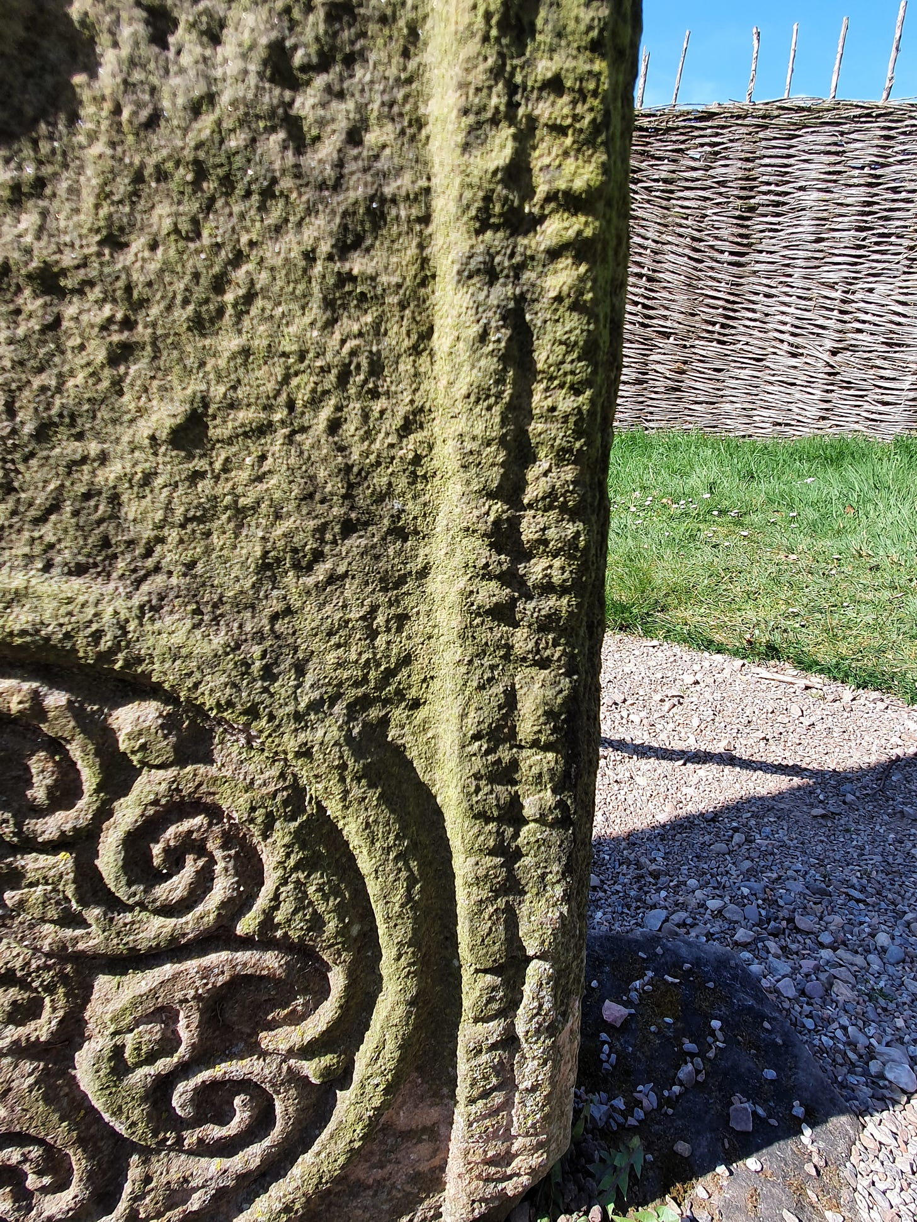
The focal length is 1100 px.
[request] From this vantage point, how far off is the wooden stake seen at (839, 59) in m?
[reply] 4.93 meters
[request] Find the distance between the wooden stake seen at (839, 59) and the spot at pixel (412, 233). Answer in m.
[reply] 4.12 meters
[request] Determine the distance from the spot at pixel (397, 1028) to the spot at pixel (377, 809). Answer in m.
[reply] 0.38 meters
[request] Need depth of the spot at pixel (397, 1028) from the camera. Answer in m.
[reply] 1.87 meters
[request] distance from camera to the spot at pixel (377, 809) in m?
[reply] 1.83 meters
